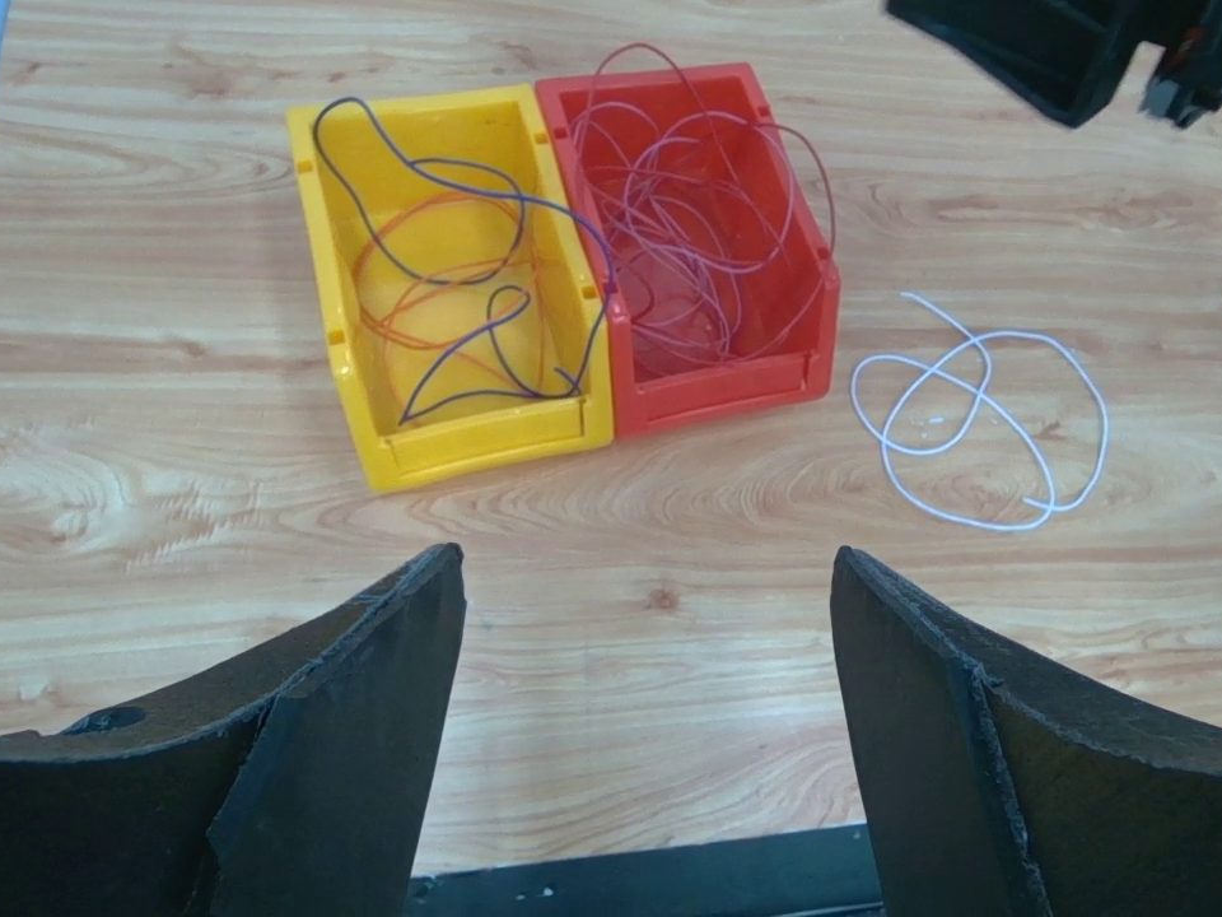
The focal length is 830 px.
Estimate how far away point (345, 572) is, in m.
0.399
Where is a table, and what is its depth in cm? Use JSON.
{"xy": [172, 573], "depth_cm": 38.4}
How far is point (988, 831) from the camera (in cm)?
8.0
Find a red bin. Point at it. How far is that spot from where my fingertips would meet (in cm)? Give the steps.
Where the fingertips would meet: pixel (647, 571), depth ≈ 14.9 cm
Red bin: pixel (724, 382), depth ≈ 42.3 cm
Ahead = object depth − fingertip depth = 42.3 − 14.9 = 27.4 cm
Right of the fingertips ≈ 3.8 cm
Down from the fingertips ≈ -6.2 cm
Distance = √(ahead² + right² + down²) = √(27.4² + 3.8² + (-6.2)²) = 28.3 cm
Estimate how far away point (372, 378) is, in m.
0.397
